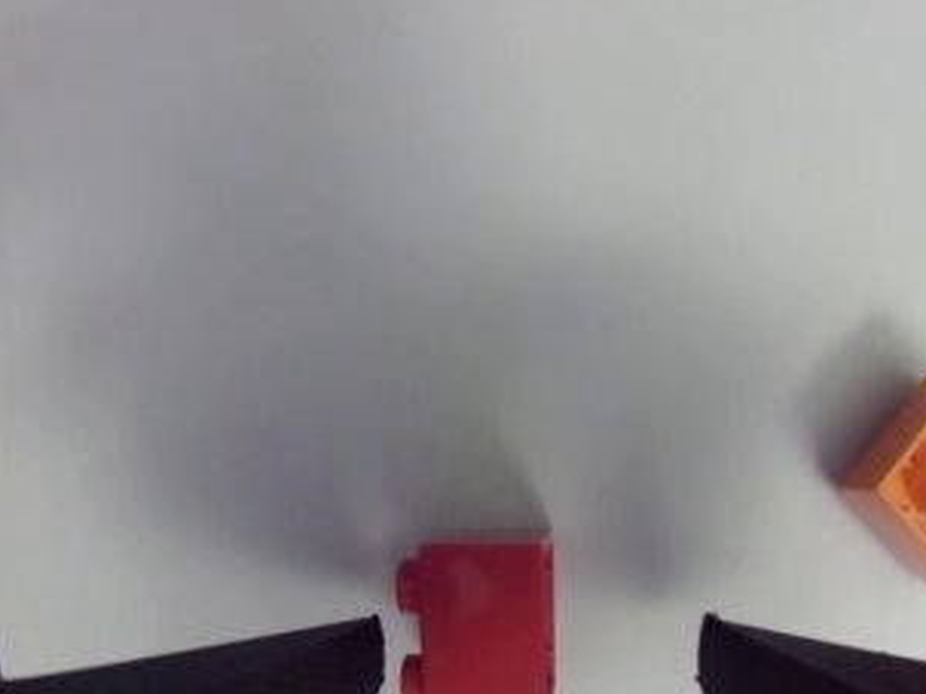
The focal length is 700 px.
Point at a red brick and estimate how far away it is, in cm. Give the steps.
Location: (478, 643)
Endpoints: (420, 640), (554, 640)
Apparent span = 554 - 420 = 134 px
Real span ≈ 2.1 cm
Depth = focal length * real span / apparent span = 700 * 2.1 / 134 = 11.0 cm
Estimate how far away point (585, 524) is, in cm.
13.2
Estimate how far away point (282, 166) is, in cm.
13.8
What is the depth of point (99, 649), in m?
0.136
